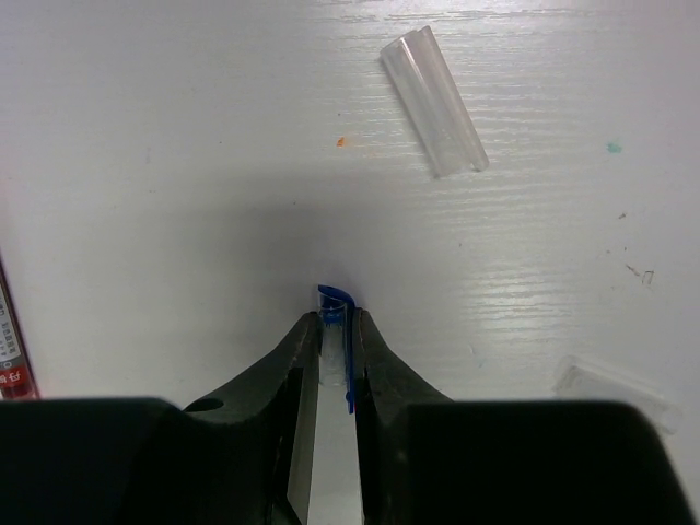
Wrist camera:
Along the camera's viewing axis, the translucent cap at (413, 60) is 12.3cm out.
The actual length of the translucent cap at (413, 60) is close to 4.2cm.
A grasp on the translucent cap at (413, 60) requires a jaw opening of about 1.5cm.
